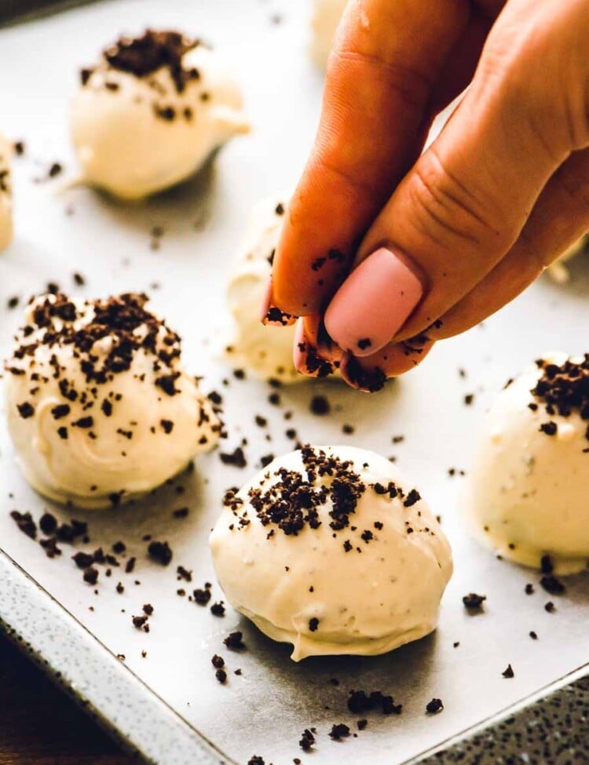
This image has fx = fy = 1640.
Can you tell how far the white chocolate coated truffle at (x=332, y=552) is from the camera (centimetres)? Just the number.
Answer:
25.6
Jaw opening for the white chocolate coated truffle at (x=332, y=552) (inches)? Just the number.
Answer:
1.5
